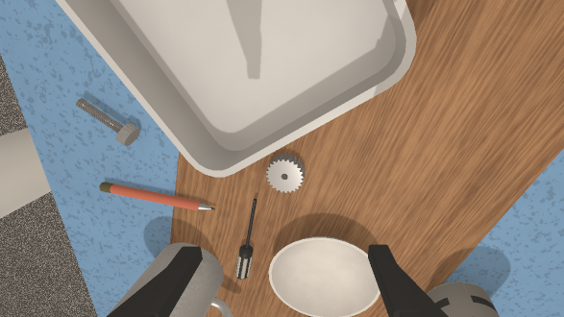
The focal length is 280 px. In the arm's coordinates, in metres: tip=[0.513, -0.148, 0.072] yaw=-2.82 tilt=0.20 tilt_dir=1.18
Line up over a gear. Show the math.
Gear: pixel (287, 167)
Spot straight below the gripper: (315, 147)
Gap right in the picture ~ -0.022 m
Gap up in the picture ~ -0.014 m
Picture right, in the arm's axes = (cos(yaw), sin(yaw)) = (cos(-2.82), sin(-2.82)) = (-0.949, -0.316)
Picture up, in the arm's axes = (-sin(yaw), cos(yaw)) = (0.316, -0.949)
Move = gap right * picture right + gap up * picture up = -0.022 * (-0.949, -0.316) + (-0.014) * (0.316, -0.949) = (0.016, 0.020) m
Goal = tip + move = (0.513, -0.148) + (0.016, 0.020) = (0.529, -0.128) m
Distance to move = sqrt(0.016**2 + 0.020**2) = 0.026 m
Lined up before the move (within 0.02 m)? 0.026 >= 0.02, so no
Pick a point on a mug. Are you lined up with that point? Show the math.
Mug: pixel (185, 311)
Spot straight below the gripper: (315, 147)
Gap right in the picture ~ -0.112 m
Gap up in the picture ~ -0.139 m
Picture right, in the arm's axes = (cos(yaw), sin(yaw)) = (cos(-2.82), sin(-2.82)) = (-0.949, -0.316)
Picture up, in the arm's axes = (-sin(yaw), cos(yaw)) = (0.316, -0.949)
Move = gap right * picture right + gap up * picture up = -0.112 * (-0.949, -0.316) + (-0.139) * (0.316, -0.949) = (0.062, 0.167) m
Goal = tip + move = (0.513, -0.148) + (0.062, 0.167) = (0.575, 0.019) m
Distance to move = sqrt(0.062**2 + 0.167**2) = 0.178 m
Lined up (within 0.02 m)? 0.178 >= 0.02, so no
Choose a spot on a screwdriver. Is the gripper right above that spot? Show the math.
Screwdriver: pixel (245, 252)
Spot straight below the gripper: (315, 147)
Gap right in the picture ~ -0.070 m
Gap up in the picture ~ -0.113 m
Picture right, in the arm's axes = (cos(yaw), sin(yaw)) = (cos(-2.82), sin(-2.82)) = (-0.949, -0.316)
Picture up, in the arm's axes = (-sin(yaw), cos(yaw)) = (0.316, -0.949)
Move = gap right * picture right + gap up * picture up = -0.070 * (-0.949, -0.316) + (-0.113) * (0.316, -0.949) = (0.031, 0.129) m
Goal = tip + move = (0.513, -0.148) + (0.031, 0.129) = (0.544, -0.019) m
Distance to move = sqrt(0.031**2 + 0.129**2) = 0.133 m
Lined up (within 0.02 m)? 0.133 >= 0.02, so no
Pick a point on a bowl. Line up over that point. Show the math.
Bowl: pixel (324, 278)
Spot straight below the gripper: (315, 147)
Gap right in the picture ~ 0.011 m
Gap up in the picture ~ -0.149 m
Picture right, in the arm's axes = (cos(yaw), sin(yaw)) = (cos(-2.82), sin(-2.82)) = (-0.949, -0.316)
Picture up, in the arm's axes = (-sin(yaw), cos(yaw)) = (0.316, -0.949)
Move = gap right * picture right + gap up * picture up = 0.011 * (-0.949, -0.316) + (-0.149) * (0.316, -0.949) = (-0.058, 0.138) m
Goal = tip + move = (0.513, -0.148) + (-0.058, 0.138) = (0.455, -0.010) m
Distance to move = sqrt((-0.058)**2 + 0.138**2) = 0.150 m
Lined up before the move (within 0.02 m)? 0.150 >= 0.02, so no
